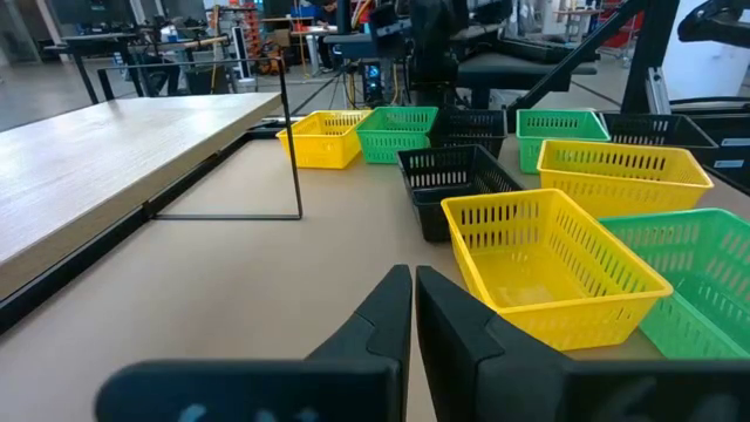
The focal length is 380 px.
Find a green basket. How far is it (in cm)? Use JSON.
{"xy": [396, 121], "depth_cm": 65.0}
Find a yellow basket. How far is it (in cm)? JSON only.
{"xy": [332, 150], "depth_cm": 54.3}
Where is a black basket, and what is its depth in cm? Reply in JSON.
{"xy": [449, 171], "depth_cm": 48.5}
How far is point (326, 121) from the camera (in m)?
0.672
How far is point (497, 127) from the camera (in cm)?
57.9
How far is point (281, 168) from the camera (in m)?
0.499
